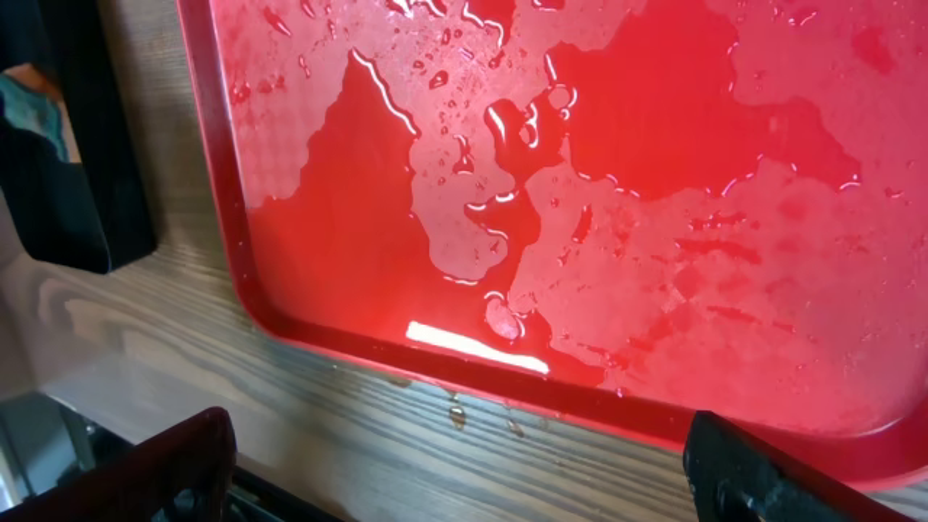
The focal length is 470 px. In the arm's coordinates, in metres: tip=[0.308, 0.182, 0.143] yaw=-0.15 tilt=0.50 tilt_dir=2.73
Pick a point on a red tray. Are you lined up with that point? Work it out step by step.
Red tray: at (572, 200)
Spot straight below the gripper: (611, 248)
Gap right in the picture ≈ -0.020 m
Gap up in the picture ≈ 0.020 m
Picture right, in the arm's axes = (cos(yaw), sin(yaw)) = (cos(-0.15), sin(-0.15)) = (0.989, -0.149)
Picture up, in the arm's axes = (-sin(yaw), cos(yaw)) = (0.149, 0.989)
Move = gap right * picture right + gap up * picture up = -0.020 * (0.989, -0.149) + 0.020 * (0.149, 0.989) = (-0.017, 0.023) m
Goal = tip + move = (0.308, 0.182) + (-0.017, 0.023) = (0.291, 0.205) m
Distance to move = sqrt((-0.017)^2 + 0.023^2) = 0.029 m
Lined up (within 0.02 m)? 0.029 >= 0.02, so no
